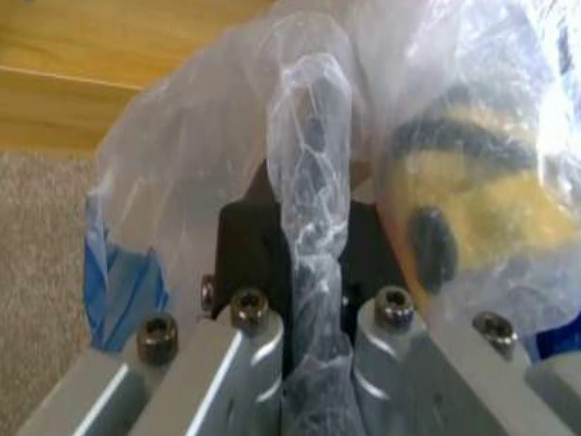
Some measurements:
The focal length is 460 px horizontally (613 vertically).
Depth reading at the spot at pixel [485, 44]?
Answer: Around 12.4 cm.
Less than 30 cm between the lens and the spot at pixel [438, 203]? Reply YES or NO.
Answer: YES.
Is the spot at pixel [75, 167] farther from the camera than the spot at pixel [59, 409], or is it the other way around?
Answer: The spot at pixel [75, 167].
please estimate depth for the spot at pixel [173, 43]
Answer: Around 50.9 cm.
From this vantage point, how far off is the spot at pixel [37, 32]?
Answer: Around 39.5 cm.
